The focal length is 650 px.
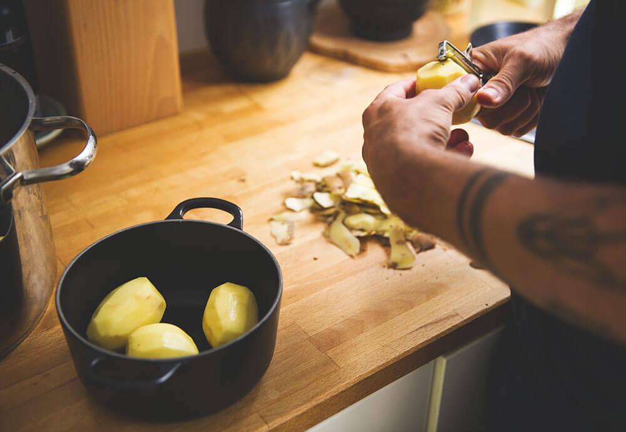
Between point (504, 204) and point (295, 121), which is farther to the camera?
point (295, 121)

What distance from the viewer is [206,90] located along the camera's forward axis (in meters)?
1.21

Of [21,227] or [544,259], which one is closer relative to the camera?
[544,259]

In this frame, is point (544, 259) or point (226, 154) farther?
point (226, 154)

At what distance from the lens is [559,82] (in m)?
0.66

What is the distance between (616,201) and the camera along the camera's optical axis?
1.35ft

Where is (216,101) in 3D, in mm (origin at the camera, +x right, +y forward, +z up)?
(-174, 1169, 207)

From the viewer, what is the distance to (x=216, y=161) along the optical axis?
99cm

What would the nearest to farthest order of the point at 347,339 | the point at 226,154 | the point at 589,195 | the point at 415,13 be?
1. the point at 589,195
2. the point at 347,339
3. the point at 226,154
4. the point at 415,13

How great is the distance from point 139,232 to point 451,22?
1.14 metres

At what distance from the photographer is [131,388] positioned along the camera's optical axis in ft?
1.66

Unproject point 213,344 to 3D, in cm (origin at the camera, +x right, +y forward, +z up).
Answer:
(-9, 60, -12)

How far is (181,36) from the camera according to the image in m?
1.32

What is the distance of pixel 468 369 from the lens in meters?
0.82

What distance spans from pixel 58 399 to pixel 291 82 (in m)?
0.79

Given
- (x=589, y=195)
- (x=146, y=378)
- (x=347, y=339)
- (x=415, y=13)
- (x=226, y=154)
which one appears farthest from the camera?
(x=415, y=13)

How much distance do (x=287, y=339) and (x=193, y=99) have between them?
2.06 ft

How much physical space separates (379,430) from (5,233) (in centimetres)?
47

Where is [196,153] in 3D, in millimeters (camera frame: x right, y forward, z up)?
(-181, 1009, 97)

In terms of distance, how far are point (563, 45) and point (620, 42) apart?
0.62ft

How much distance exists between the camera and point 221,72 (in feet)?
4.21

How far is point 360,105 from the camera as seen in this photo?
3.82 feet

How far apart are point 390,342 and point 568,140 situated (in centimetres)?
28
